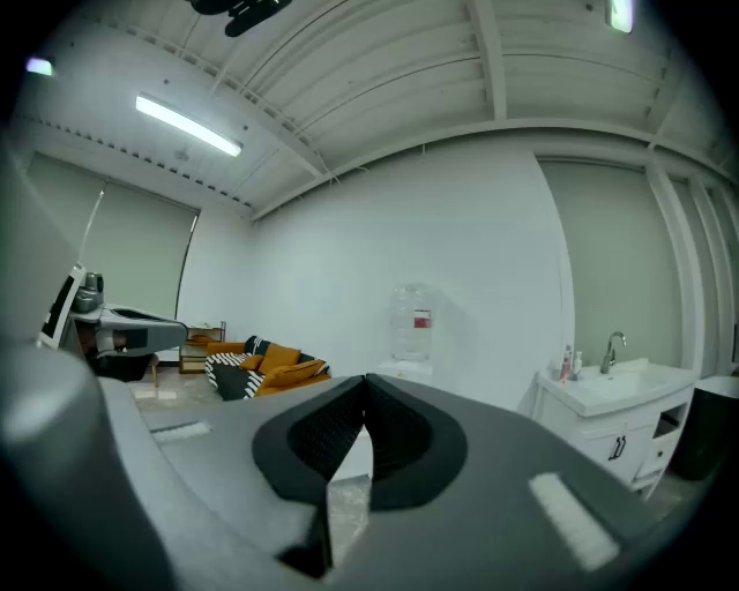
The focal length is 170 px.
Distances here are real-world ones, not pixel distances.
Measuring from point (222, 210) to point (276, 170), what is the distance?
4.923 ft

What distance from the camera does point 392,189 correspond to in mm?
1686

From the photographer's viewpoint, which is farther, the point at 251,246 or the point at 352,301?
the point at 251,246

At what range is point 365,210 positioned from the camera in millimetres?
1808

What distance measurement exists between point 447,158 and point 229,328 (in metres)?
4.033

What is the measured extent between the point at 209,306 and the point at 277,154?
8.583 feet

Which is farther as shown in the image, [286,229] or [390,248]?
[286,229]

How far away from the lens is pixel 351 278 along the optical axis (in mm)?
1735

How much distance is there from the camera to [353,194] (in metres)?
1.942

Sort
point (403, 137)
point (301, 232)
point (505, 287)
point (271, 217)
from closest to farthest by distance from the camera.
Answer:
point (505, 287) < point (403, 137) < point (301, 232) < point (271, 217)

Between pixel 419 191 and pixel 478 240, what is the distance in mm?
750

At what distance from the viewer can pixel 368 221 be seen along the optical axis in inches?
69.25

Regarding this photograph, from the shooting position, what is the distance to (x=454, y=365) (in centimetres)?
115.5

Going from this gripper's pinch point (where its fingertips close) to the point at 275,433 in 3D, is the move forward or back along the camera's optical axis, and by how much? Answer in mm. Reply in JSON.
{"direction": "back", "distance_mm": 62}

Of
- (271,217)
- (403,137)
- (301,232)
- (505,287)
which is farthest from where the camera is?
(271,217)

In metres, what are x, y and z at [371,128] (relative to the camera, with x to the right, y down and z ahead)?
(0.029, -1.737, 1.481)

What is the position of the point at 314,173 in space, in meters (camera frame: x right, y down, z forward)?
(-0.688, -1.490, 1.942)

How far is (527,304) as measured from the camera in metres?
0.983

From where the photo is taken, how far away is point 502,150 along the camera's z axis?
45.42 inches

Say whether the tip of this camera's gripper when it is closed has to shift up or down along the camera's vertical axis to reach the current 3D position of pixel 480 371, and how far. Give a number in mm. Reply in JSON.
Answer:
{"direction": "down", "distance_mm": 526}

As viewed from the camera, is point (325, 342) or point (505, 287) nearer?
point (505, 287)

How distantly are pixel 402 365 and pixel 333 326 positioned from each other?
0.922 meters

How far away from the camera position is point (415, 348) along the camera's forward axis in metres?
1.063

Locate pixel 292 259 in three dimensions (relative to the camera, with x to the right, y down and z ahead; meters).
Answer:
(-1.052, -0.432, 2.295)

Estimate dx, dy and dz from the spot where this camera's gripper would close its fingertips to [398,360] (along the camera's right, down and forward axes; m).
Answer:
(0.207, 0.412, 0.989)

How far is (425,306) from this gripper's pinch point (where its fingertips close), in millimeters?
1038

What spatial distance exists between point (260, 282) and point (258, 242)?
885mm
